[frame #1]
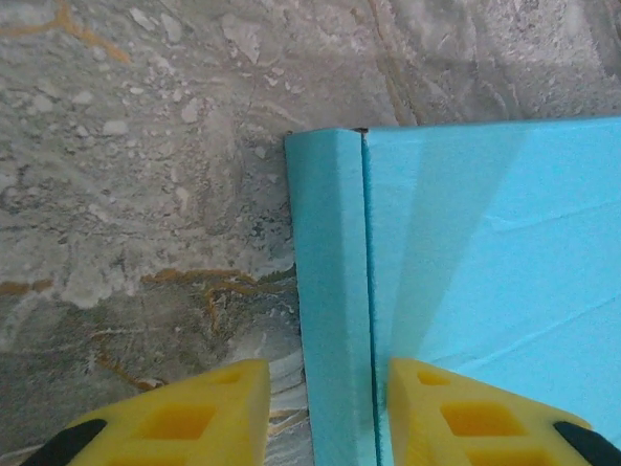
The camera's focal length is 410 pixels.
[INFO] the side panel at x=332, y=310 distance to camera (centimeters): 9.2
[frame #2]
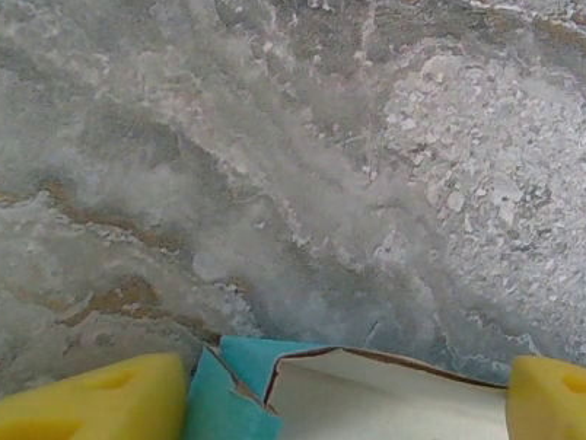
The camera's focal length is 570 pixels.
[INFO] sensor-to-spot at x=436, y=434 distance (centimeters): 11.8
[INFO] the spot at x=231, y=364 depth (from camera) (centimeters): 9.9
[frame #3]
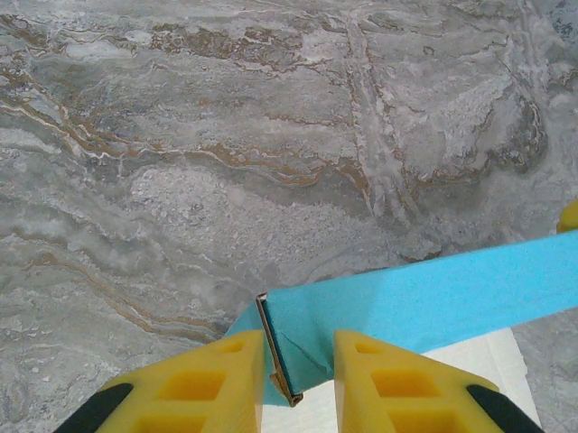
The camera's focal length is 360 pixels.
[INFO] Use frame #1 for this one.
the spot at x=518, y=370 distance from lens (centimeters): 12.0
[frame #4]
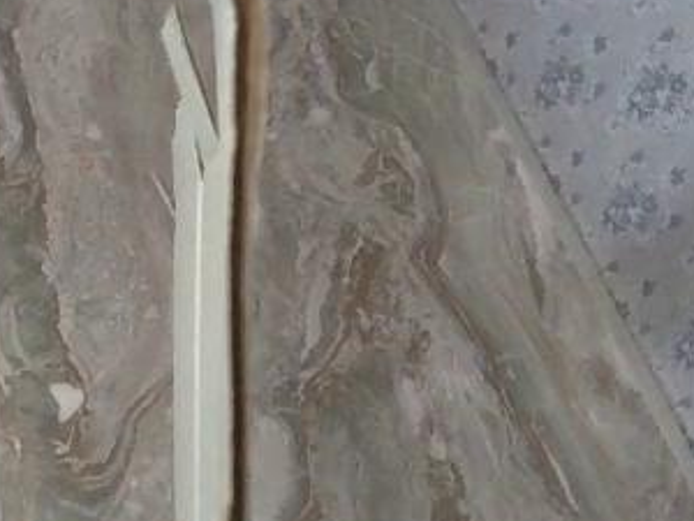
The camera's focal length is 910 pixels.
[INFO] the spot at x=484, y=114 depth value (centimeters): 74.9
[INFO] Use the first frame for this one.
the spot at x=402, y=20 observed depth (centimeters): 11.4
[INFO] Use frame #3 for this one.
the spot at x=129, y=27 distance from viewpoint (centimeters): 25.0
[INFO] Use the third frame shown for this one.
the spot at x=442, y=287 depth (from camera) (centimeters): 11.6
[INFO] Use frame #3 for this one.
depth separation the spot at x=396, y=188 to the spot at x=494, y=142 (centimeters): 5.8
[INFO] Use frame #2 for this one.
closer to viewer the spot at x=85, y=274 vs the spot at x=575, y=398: spot at x=575, y=398
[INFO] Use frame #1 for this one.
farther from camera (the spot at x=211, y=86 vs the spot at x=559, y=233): spot at x=559, y=233
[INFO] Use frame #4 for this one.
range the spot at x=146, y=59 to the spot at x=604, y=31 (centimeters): 34.2
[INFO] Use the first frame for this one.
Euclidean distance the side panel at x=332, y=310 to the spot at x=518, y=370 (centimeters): 6.7
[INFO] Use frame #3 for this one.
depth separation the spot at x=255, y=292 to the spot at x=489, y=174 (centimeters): 10.3
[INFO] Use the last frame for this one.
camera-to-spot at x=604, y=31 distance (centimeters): 71.4
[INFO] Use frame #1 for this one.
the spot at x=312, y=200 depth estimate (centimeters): 9.3
